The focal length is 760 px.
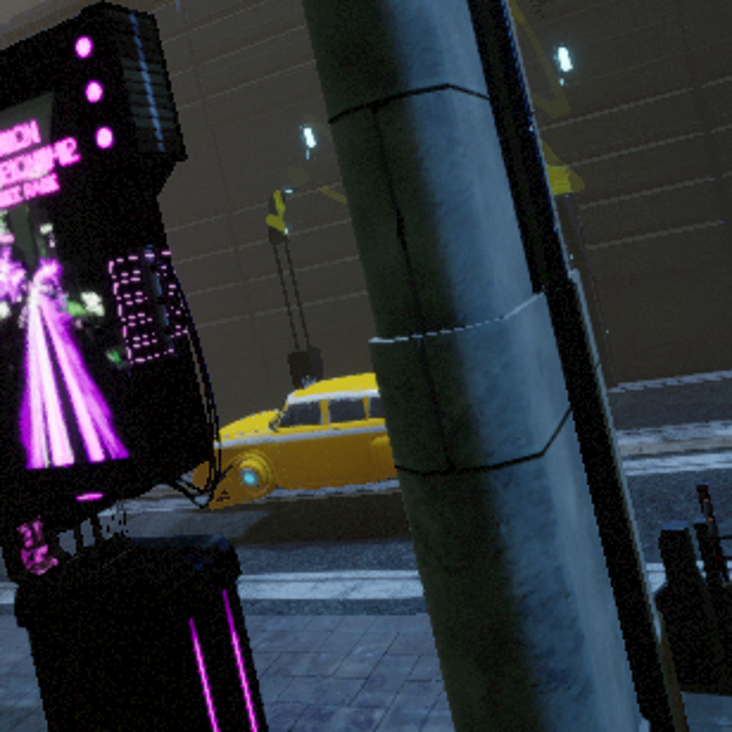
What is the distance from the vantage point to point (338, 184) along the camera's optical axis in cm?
1873

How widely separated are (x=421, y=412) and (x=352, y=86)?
5.20 ft

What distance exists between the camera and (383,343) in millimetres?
3728

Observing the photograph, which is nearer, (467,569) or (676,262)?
(467,569)

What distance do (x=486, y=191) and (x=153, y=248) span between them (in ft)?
8.79

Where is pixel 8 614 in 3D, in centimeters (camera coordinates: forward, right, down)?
(1219, -530, 356)

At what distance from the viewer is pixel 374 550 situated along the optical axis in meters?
11.2

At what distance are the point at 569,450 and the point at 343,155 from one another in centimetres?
193

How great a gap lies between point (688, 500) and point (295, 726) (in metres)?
5.73

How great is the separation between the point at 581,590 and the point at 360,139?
2.40m

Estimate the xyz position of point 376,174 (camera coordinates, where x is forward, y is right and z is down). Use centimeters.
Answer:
(354, 5, -93)

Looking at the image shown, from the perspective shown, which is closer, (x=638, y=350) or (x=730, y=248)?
(x=730, y=248)

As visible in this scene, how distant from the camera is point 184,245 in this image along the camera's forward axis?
2109 centimetres

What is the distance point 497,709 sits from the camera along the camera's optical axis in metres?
3.86

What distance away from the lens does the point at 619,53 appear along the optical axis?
1542 cm

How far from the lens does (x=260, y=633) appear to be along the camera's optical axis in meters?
9.60

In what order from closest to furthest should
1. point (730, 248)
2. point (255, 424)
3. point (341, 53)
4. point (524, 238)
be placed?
point (341, 53), point (524, 238), point (255, 424), point (730, 248)

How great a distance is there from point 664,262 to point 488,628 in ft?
45.6

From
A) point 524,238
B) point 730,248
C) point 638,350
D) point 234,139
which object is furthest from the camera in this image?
point 234,139

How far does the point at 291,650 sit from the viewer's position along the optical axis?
9.03 metres

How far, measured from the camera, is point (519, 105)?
4.13 meters

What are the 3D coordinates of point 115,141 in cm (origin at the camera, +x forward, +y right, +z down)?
(489, -166, -150)

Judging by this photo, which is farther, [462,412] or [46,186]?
[46,186]
